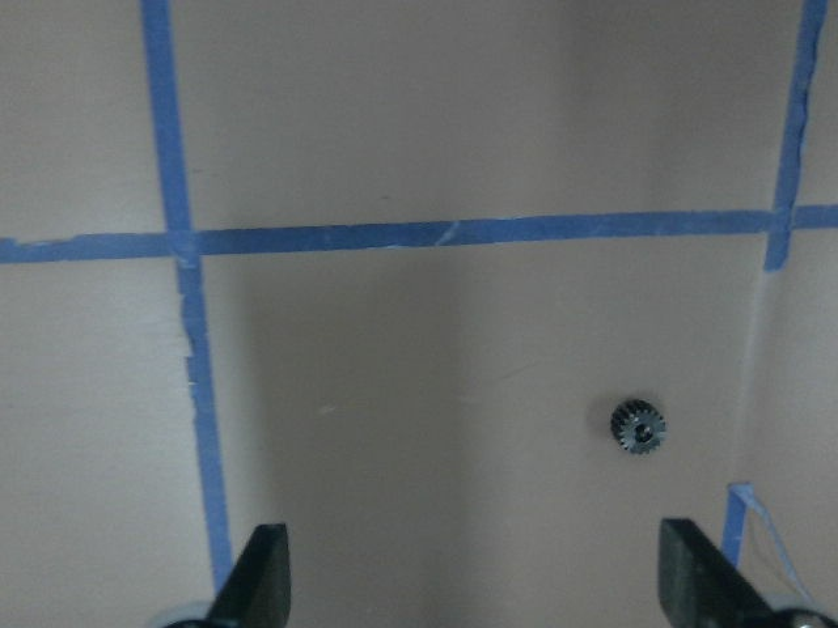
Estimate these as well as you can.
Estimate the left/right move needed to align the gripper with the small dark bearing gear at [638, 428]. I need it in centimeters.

Right by 8.2 centimeters

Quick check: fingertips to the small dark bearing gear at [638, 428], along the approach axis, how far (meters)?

0.109 meters

